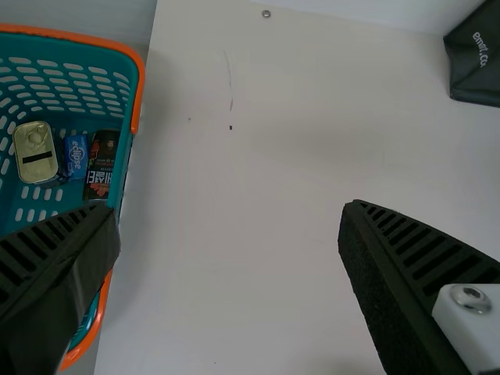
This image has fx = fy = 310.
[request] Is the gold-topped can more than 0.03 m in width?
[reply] yes
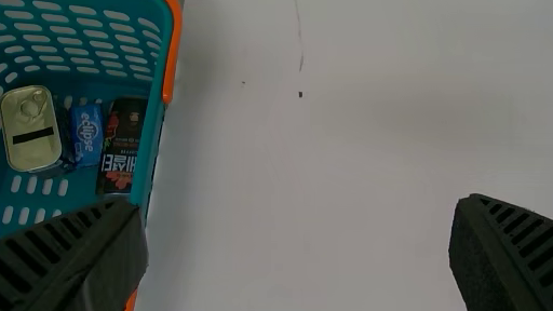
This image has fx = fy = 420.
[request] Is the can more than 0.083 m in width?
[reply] no
